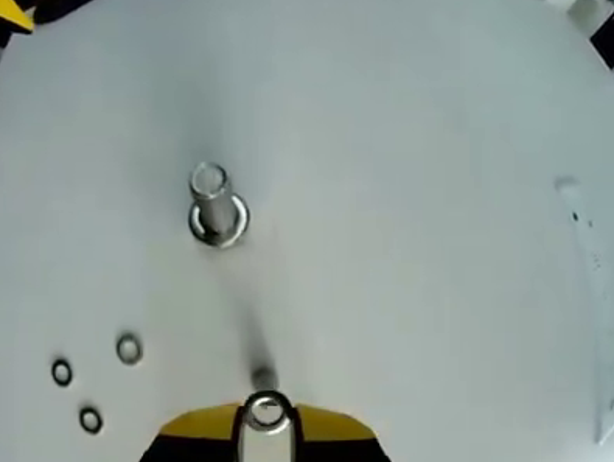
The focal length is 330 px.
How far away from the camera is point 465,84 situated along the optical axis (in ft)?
0.929

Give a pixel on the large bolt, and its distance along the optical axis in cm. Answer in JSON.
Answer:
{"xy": [213, 209], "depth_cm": 15.2}

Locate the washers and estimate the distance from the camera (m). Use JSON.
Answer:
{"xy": [90, 420], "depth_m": 0.149}

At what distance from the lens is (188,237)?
19.6cm

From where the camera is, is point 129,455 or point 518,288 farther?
point 518,288

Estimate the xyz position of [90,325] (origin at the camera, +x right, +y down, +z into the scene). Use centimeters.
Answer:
(-13.5, 5.8, 16.9)

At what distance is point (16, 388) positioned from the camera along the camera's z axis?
0.143 metres

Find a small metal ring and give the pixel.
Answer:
[266, 414]

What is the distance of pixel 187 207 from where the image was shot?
202 millimetres

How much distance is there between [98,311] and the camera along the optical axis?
0.173 metres

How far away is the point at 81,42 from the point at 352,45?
10.78 inches

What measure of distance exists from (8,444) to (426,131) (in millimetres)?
412

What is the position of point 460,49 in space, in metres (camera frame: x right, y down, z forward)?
(0.183, -0.209, 0.306)

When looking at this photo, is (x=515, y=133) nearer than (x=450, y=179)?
No

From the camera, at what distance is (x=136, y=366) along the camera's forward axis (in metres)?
0.166

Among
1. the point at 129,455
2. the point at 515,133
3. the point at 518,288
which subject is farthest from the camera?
the point at 515,133

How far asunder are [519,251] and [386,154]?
0.448 ft

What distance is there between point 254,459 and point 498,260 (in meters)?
0.222

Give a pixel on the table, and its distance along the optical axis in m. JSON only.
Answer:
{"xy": [137, 78], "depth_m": 0.233}

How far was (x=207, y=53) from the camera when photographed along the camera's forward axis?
24.9 cm

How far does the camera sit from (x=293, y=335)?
187mm
